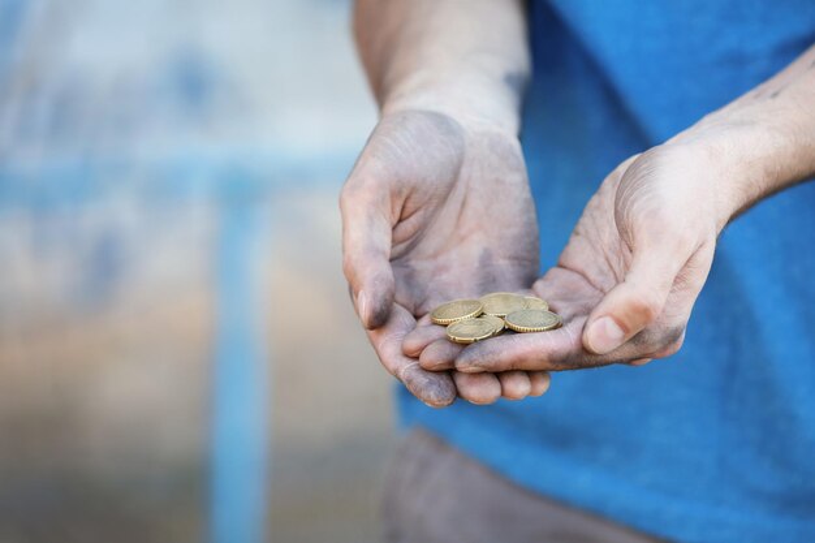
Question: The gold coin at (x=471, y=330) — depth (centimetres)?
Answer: 61.0 centimetres

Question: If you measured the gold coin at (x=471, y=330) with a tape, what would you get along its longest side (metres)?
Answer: 0.023 metres

